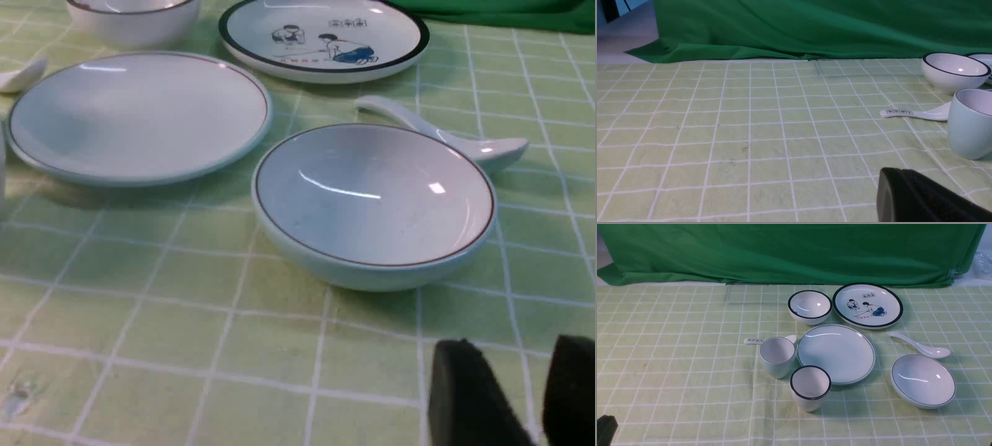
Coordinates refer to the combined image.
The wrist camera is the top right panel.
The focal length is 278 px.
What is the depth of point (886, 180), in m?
0.106
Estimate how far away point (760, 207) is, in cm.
28.5
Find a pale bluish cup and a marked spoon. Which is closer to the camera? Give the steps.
Pale bluish cup: at (970, 123), depth ≈ 33.2 cm
Marked spoon: at (914, 114), depth ≈ 43.9 cm
Comparison: 33.2 < 43.9
Answer: pale bluish cup
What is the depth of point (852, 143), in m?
0.381
